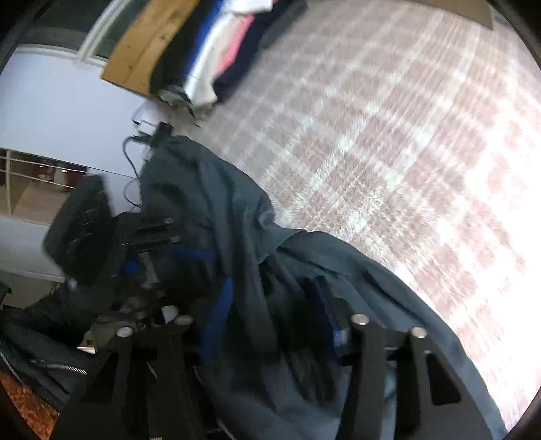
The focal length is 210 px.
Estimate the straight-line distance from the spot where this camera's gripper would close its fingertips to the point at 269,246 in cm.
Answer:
2.4

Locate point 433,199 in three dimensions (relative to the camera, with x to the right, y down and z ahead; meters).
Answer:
(0.089, -0.014, 0.087)

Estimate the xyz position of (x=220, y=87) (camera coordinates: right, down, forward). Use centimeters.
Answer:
(-6.9, -19.1, 23.7)

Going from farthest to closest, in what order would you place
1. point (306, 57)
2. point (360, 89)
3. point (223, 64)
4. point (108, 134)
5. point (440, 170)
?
point (108, 134) → point (223, 64) → point (306, 57) → point (360, 89) → point (440, 170)

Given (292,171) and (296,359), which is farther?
(292,171)

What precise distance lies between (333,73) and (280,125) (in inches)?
2.72

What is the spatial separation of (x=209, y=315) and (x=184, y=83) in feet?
0.98

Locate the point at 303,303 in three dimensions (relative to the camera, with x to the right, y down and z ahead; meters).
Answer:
(0.019, 0.045, 0.113)

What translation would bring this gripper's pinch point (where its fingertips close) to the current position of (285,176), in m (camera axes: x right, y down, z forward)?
(0.011, -0.074, 0.029)

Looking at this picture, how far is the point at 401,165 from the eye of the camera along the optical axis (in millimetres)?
101

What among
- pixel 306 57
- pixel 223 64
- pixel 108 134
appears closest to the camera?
pixel 306 57

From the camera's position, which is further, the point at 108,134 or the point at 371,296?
the point at 108,134

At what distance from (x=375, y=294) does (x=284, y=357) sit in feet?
0.21

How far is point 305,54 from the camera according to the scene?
161 millimetres

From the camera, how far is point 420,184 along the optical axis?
0.304 ft

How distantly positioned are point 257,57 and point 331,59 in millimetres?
134

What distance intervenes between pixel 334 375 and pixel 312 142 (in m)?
0.16

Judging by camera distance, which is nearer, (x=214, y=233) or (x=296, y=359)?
(x=296, y=359)

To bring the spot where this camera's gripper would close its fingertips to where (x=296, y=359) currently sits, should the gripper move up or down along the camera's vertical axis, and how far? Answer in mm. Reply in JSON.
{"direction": "down", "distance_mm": 43}

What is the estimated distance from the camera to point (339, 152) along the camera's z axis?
0.425 feet

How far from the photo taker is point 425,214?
90mm

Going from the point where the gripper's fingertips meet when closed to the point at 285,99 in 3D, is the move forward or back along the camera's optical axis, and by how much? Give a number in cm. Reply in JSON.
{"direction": "forward", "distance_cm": 4.1}

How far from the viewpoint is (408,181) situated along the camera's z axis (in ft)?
0.32

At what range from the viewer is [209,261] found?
0.500 ft

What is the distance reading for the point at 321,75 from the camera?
0.15 m

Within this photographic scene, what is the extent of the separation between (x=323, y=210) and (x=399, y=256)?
5.8 cm

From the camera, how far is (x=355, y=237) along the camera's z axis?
11.6 cm
